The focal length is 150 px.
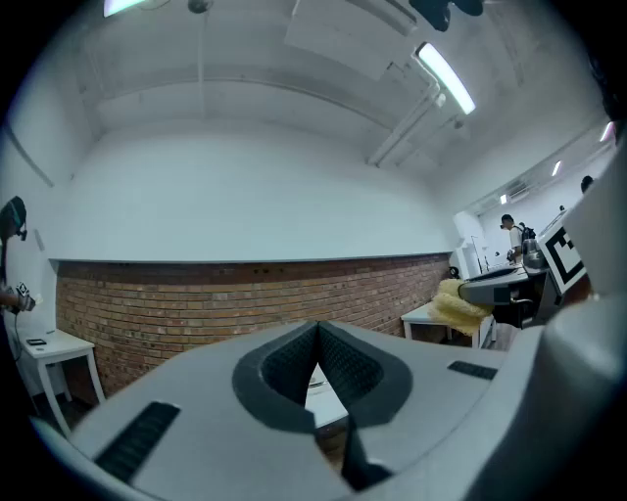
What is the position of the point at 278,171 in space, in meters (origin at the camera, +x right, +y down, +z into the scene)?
(-0.329, -0.696, 1.220)

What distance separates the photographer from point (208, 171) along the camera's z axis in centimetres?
96.4

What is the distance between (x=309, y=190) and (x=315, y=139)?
0.881m

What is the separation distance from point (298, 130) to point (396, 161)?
1811 millimetres

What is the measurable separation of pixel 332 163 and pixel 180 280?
1.789 meters

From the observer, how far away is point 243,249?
92.1cm

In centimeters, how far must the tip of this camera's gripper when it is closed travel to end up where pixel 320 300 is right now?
110.6

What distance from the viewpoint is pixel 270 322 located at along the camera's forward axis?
96.4 cm

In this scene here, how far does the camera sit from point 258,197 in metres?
1.071

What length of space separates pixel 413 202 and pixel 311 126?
187.9cm

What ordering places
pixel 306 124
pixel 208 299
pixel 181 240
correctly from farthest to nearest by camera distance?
pixel 306 124, pixel 208 299, pixel 181 240

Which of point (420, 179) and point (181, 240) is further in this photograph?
point (420, 179)

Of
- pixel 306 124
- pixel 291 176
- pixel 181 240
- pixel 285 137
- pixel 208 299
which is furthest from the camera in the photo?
pixel 306 124

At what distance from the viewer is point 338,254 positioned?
1194mm

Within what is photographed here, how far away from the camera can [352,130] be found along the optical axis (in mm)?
1656

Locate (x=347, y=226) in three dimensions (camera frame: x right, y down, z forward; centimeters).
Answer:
(29.1, -20.6, 132.3)

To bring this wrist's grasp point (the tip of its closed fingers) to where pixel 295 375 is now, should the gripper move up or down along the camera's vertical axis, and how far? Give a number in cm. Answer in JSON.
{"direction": "down", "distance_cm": 2.8}

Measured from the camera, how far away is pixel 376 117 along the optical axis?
4.845 ft

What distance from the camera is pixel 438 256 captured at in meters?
2.148

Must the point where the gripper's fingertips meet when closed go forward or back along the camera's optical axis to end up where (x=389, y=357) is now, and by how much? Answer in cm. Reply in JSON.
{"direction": "back", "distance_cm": 5.3}

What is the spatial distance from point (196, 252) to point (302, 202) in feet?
2.883

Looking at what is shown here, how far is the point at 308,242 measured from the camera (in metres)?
1.121

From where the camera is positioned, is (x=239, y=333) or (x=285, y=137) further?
(x=285, y=137)

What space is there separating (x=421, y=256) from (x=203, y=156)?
2860 mm

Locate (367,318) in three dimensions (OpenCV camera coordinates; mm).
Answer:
(487, 648, 1260)

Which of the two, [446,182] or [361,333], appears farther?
[446,182]

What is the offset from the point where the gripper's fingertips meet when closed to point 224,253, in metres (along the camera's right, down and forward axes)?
(-0.590, -0.022, 0.755)
